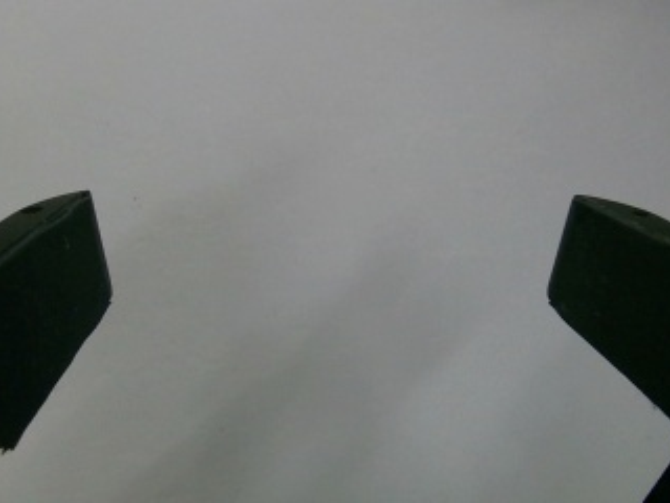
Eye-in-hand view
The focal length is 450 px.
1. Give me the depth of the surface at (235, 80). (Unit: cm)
Roughly 22 centimeters.
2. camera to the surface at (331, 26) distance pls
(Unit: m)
0.25 meters, roughly.
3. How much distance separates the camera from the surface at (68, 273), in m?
I'd estimate 0.08 meters.
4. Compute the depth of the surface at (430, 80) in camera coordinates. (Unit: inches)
Maybe 9 inches.
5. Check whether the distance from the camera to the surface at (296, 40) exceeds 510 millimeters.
Nope.
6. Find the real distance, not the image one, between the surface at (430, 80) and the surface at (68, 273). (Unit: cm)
About 20 centimeters.
